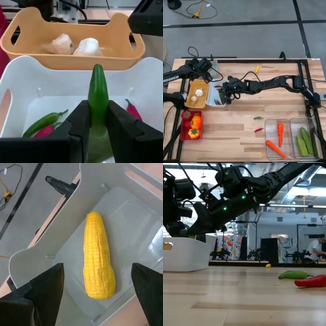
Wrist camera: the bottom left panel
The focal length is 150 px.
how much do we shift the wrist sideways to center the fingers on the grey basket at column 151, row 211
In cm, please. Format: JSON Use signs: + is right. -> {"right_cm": 8.0}
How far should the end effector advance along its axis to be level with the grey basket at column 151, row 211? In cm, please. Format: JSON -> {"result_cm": 10.5}
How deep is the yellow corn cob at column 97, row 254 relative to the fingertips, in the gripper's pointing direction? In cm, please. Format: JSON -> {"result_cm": 8.3}
